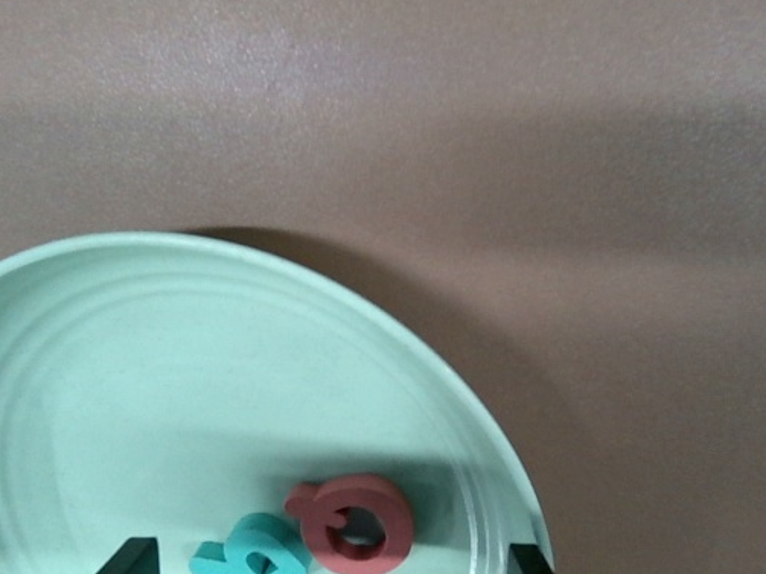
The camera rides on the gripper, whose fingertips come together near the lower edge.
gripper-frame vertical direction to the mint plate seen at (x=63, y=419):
up
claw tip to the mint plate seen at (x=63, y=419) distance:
0.10 metres
